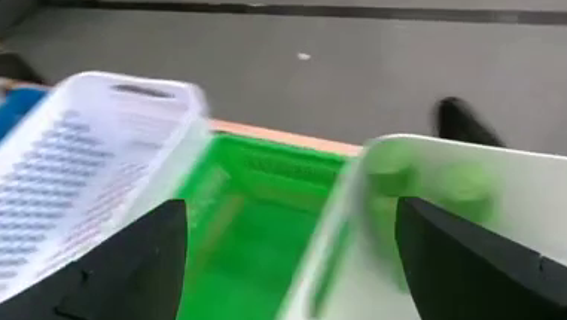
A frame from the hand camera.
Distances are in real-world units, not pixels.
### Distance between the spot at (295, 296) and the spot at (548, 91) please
56.7 inches.

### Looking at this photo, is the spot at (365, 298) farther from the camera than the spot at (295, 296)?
Yes.

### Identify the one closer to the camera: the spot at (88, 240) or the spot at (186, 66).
The spot at (88, 240).

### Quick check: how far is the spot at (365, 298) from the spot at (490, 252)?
7.5 inches.

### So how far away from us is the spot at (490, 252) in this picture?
3.1 inches.

